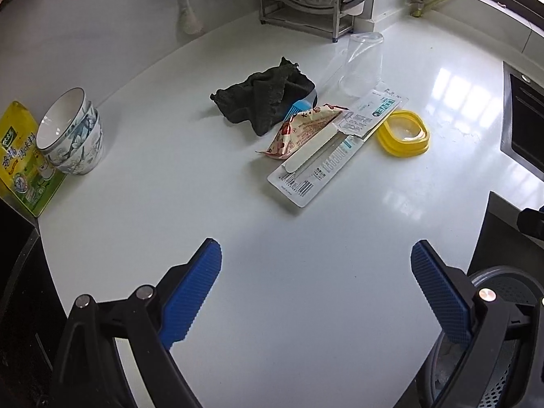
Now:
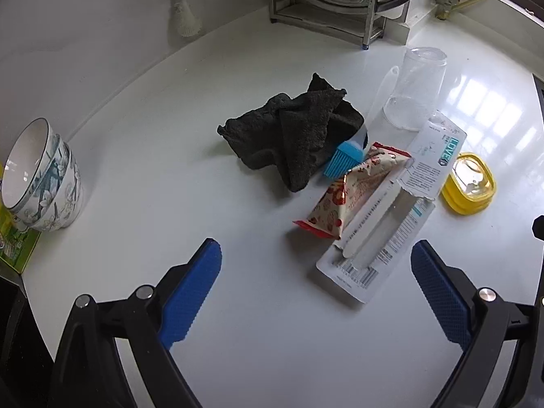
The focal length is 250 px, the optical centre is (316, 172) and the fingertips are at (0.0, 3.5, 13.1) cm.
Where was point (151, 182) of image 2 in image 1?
[159, 136]
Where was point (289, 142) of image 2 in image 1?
[258, 100]
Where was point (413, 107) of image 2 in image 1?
[361, 80]
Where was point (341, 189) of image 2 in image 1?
[287, 125]
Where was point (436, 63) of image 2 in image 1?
[373, 42]
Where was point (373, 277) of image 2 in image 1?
[309, 188]
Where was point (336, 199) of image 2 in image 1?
[283, 131]
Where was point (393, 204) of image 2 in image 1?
[331, 140]
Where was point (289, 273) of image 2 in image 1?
[249, 188]
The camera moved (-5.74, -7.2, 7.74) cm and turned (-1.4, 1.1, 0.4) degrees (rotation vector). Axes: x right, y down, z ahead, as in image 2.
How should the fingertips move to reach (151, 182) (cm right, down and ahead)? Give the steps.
In image 1: (159, 136)
Lens distortion: too large to triangulate
Depth by eye ≈ 23.2 cm
Right of the camera ≈ -18.2 cm
Down from the camera ≈ 1.1 cm
Offset = (right, down, depth) − fingertips = (-18.2, 1.1, 23.2) − (0.0, 3.5, 13.1) = (-18.2, -2.4, 10.1) cm
Between the fingers? no
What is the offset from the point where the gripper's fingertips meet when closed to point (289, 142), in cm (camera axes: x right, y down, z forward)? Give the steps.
In image 1: (258, 100)
Lens distortion: too large to triangulate
Depth by eye ≈ 22.4 cm
Right of the camera = (x − centre x) × depth / focal length = (289 − 316) × 22.4 / 250 = -2.4 cm
Down from the camera = (y − centre y) × depth / focal length = (142 − 172) × 22.4 / 250 = -2.7 cm
Offset = (right, down, depth) − fingertips = (-2.4, -2.7, 22.4) − (0.0, 3.5, 13.1) = (-2.4, -6.2, 9.3) cm
Between the fingers? no
